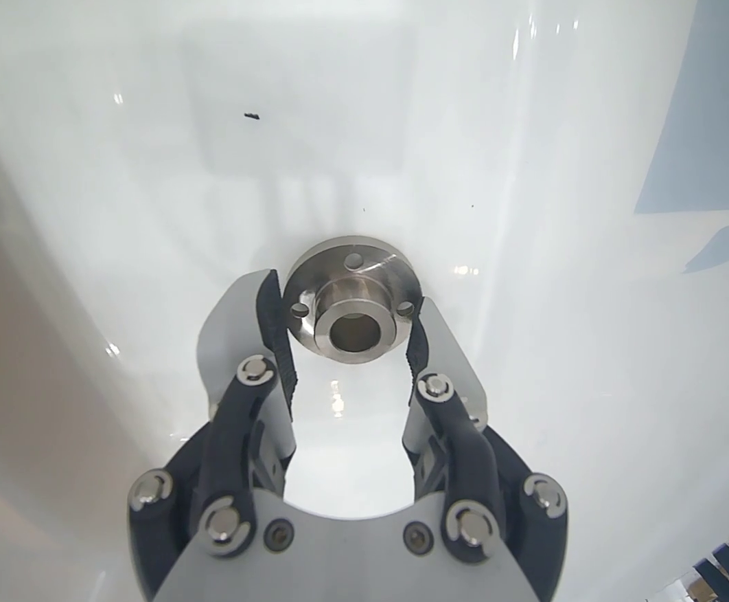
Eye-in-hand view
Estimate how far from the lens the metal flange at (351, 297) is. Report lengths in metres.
0.117
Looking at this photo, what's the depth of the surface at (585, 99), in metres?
0.106
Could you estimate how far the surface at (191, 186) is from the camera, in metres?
0.108
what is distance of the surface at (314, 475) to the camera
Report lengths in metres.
0.206
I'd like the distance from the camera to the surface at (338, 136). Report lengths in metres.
0.105
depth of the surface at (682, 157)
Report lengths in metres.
0.119
